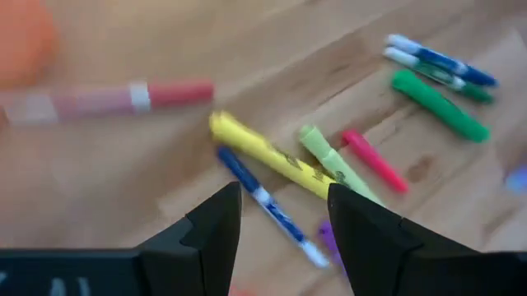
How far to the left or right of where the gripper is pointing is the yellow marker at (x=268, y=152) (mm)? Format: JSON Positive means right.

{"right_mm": -9}

